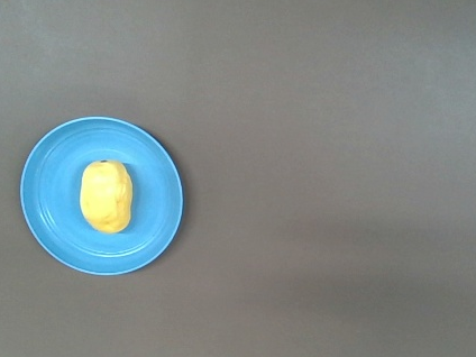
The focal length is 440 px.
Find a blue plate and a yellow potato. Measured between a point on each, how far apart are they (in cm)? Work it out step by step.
Blue plate: pixel (85, 140), depth ≈ 53.3 cm
Yellow potato: pixel (106, 192), depth ≈ 50.4 cm
Difference across the image ≈ 7.3 cm
Depth difference = 53.3 - 50.4 = 2.9 cm
Straight-line distance = √(difference across the image² + depth difference²) = √(7.3² + 2.9²) = 7.9 cm
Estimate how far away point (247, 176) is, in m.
0.555
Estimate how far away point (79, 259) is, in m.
0.562
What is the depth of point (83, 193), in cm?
51.0
